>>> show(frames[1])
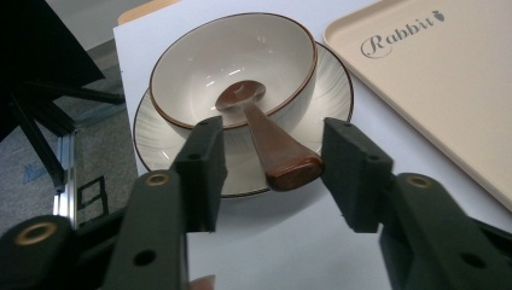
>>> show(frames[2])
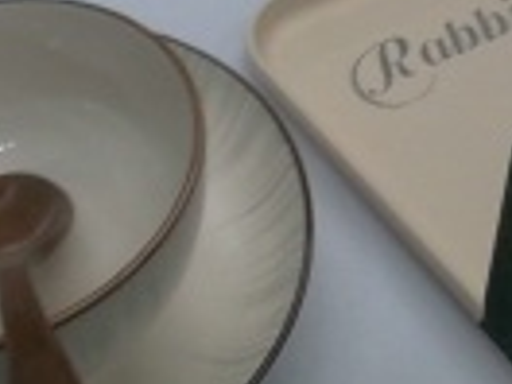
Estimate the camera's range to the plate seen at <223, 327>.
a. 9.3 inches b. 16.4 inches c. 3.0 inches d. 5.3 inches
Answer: a
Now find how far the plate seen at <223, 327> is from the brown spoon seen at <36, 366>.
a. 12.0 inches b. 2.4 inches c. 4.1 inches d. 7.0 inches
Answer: c
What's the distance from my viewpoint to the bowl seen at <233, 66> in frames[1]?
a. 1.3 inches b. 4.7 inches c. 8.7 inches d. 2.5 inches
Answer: c
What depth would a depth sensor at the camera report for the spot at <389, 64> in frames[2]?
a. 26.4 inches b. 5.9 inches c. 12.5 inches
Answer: c
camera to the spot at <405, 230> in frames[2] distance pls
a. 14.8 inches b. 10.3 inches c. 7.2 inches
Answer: b
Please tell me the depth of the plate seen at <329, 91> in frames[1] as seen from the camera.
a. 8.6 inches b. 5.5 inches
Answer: a
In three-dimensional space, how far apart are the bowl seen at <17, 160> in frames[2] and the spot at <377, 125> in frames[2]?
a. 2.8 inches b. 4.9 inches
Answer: b
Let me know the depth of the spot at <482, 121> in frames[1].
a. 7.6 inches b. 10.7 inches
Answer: a
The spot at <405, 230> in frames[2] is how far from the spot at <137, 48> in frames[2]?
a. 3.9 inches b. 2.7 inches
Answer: a
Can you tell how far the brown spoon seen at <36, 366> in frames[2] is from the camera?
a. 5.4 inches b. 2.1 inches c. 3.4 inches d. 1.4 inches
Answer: a
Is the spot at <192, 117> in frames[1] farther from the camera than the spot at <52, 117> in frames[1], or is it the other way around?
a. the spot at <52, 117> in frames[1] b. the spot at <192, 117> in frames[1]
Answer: a
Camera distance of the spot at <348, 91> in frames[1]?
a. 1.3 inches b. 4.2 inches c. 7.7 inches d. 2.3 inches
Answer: c
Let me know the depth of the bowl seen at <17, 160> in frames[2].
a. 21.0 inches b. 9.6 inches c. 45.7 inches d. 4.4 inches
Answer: b
